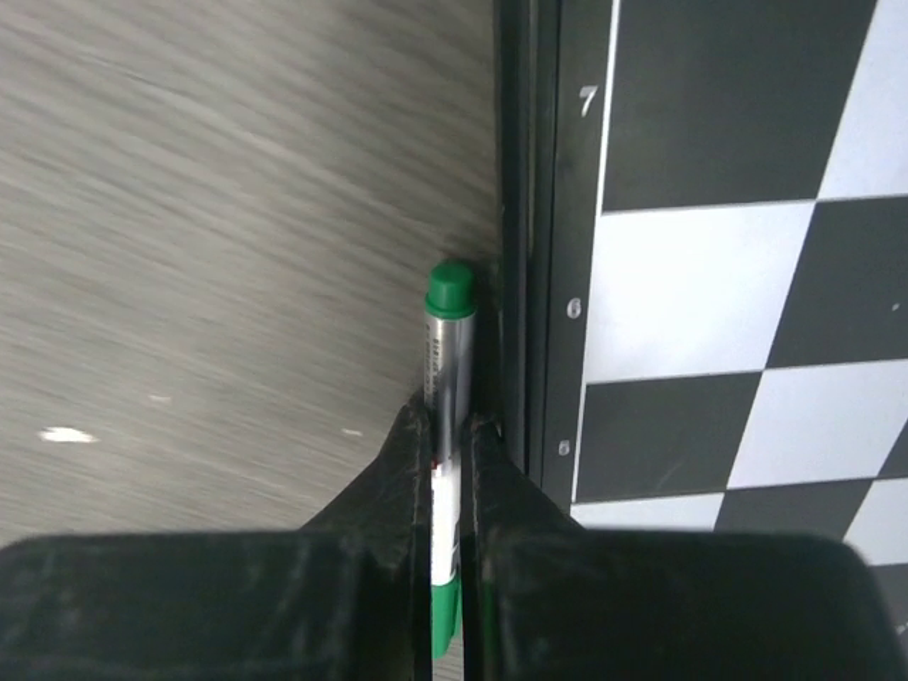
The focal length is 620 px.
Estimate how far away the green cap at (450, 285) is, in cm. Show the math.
Real size ~ 1.1 cm
Edges: (450, 261), (450, 318)
Size in pixels = 318 - 261 = 57 px
Distance from the camera = focal length * real size / size in pixels = 620 * 1.1 / 57 = 12.0 cm
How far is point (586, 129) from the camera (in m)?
0.106
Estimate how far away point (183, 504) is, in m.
0.162
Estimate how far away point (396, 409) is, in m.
0.147
